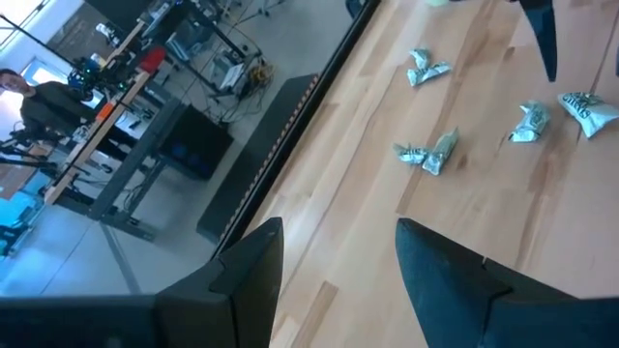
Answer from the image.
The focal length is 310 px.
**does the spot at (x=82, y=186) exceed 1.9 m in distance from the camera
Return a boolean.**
True

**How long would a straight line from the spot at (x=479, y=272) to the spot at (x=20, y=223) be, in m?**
5.30 m

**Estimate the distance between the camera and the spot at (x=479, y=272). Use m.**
0.07 m

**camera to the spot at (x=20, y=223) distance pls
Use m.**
3.85 m

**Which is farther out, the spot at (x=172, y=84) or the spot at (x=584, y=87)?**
The spot at (x=172, y=84)

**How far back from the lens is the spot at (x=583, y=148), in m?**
0.25 m

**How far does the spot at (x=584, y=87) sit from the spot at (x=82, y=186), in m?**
3.46 m

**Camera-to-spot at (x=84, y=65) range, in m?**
3.15 m

